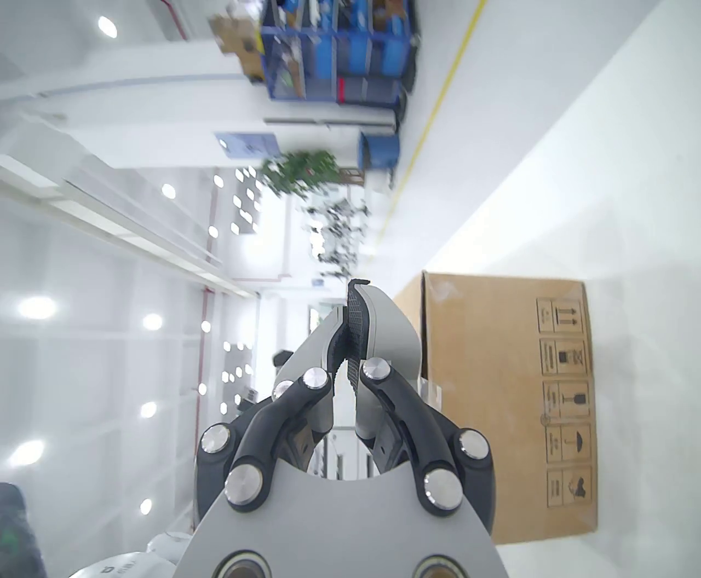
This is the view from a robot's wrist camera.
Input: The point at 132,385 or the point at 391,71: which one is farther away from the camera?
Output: the point at 132,385
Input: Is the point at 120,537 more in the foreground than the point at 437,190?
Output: No
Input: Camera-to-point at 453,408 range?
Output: About 0.23 m.
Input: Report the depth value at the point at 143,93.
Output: Its depth is about 2.75 m.
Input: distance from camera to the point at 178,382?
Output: Roughly 5.26 m from the viewpoint.
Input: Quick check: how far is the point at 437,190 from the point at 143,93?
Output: Close to 3.38 m.
